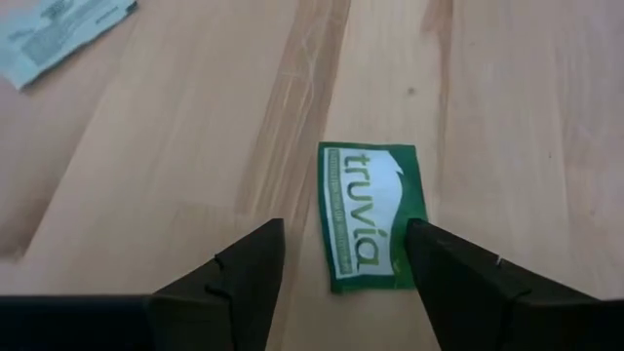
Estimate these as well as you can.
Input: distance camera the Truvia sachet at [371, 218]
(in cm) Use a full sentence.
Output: The camera's distance to the Truvia sachet at [371, 218] comes out to 10.3 cm.
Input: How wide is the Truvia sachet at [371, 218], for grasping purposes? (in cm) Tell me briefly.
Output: The Truvia sachet at [371, 218] is roughly 3.5 cm across.
